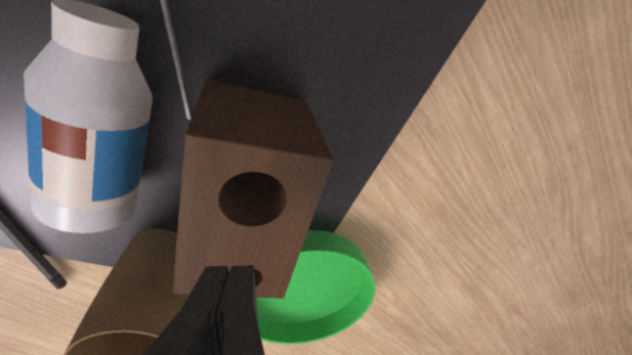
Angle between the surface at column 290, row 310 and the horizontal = 0 deg
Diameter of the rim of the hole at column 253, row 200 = 2.9 cm
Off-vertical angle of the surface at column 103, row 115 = 62 deg
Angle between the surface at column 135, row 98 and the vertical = 23 deg
